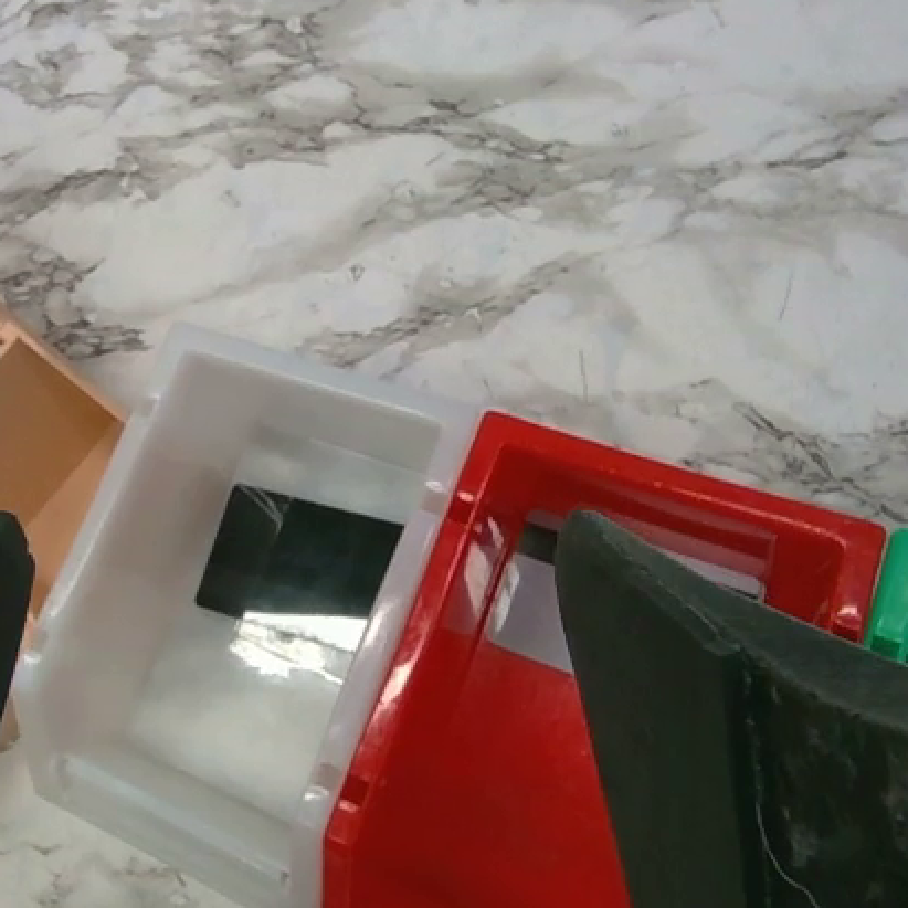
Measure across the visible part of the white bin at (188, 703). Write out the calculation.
True size ≈ 18.1 cm
Edge pixels: (151, 851), (305, 360)
Apparent size = √((305 - 151)² + (851 - 360)²) = 515 px
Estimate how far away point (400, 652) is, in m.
0.291
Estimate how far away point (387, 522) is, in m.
0.387
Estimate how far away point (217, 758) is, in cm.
37.5
